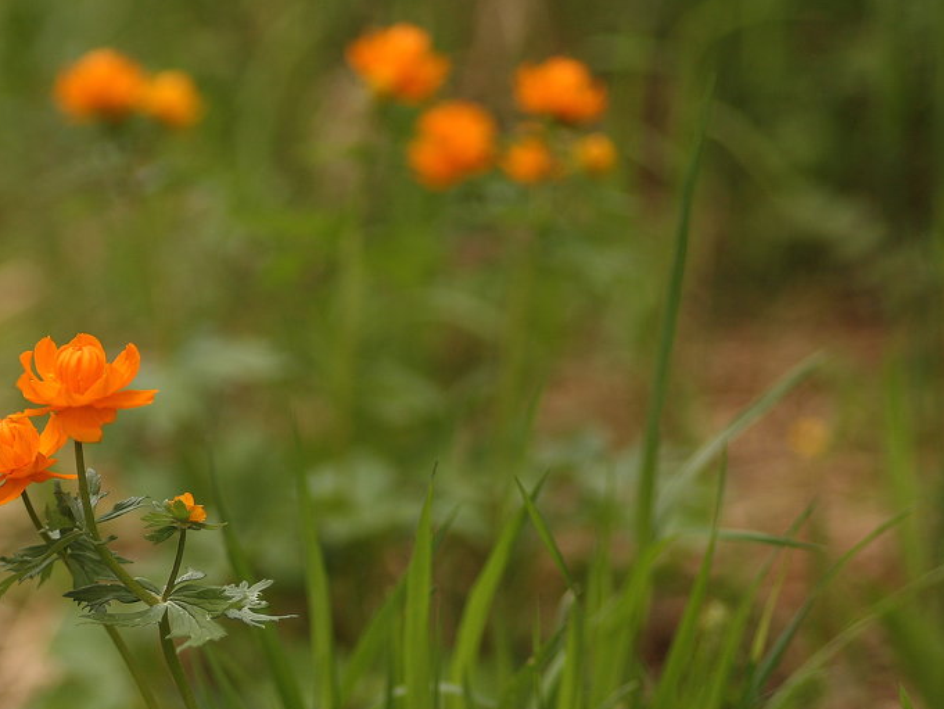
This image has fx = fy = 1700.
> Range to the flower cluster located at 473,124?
96.6 cm
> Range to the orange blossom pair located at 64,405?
52.7 cm
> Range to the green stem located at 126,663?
54.8 cm
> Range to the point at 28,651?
108.5 cm
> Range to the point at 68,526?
54.2 cm
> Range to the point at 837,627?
87.9 cm
